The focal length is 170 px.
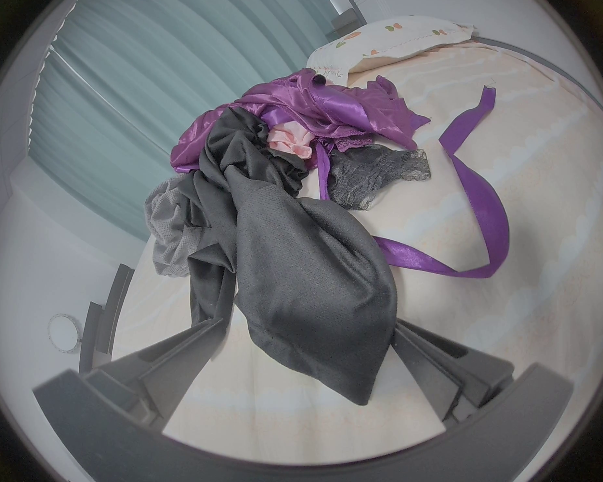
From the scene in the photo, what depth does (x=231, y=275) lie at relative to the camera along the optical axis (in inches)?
6.61

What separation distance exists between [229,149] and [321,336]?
19.3 cm

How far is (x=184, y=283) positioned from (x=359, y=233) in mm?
282

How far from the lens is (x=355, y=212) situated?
126mm

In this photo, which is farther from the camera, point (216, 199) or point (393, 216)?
point (216, 199)

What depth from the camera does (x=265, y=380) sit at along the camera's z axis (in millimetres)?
102

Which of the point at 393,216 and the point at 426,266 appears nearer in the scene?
the point at 426,266

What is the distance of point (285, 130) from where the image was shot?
0.180 m

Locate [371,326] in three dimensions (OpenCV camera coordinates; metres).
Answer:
(0.037, 0.045, 0.080)

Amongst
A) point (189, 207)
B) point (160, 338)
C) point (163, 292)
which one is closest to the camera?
point (189, 207)

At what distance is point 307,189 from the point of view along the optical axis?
0.577ft

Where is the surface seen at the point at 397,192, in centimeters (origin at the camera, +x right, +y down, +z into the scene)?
(7.2, -3.6, 11.3)

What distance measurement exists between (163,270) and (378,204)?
0.313 metres

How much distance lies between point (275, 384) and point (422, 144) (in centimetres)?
22.5

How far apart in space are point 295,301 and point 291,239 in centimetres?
4.0

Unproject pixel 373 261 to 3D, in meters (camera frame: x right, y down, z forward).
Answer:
(0.041, 0.012, 0.090)

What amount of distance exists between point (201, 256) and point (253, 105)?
0.203 m

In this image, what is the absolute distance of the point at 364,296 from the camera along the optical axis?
8.6cm

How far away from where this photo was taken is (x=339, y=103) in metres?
0.131

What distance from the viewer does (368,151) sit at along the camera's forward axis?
143 millimetres

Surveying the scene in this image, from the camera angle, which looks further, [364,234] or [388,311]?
[364,234]

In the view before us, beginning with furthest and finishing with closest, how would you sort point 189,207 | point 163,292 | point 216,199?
1. point 163,292
2. point 189,207
3. point 216,199

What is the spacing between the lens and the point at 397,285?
3.51 inches
